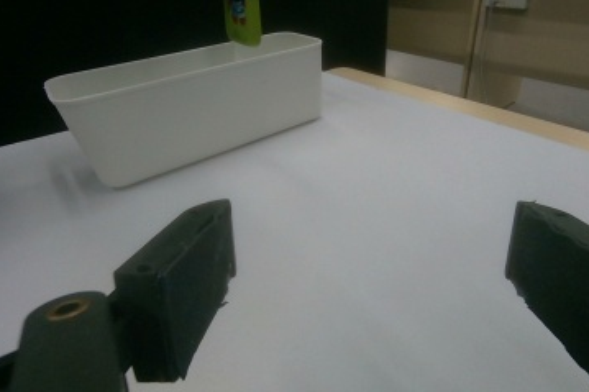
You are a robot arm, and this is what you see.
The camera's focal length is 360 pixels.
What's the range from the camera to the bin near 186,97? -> Approximately 34.5 centimetres.
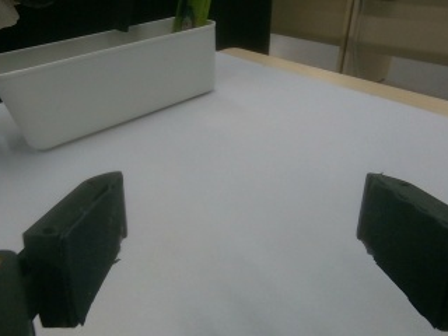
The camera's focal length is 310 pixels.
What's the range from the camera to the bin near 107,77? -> Approximately 35.1 centimetres.
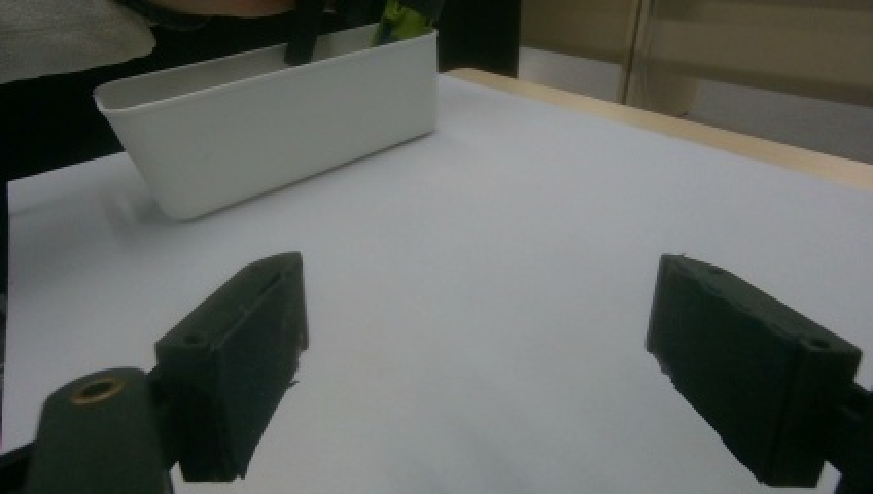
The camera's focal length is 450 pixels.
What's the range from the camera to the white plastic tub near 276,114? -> Approximately 35.0 centimetres.
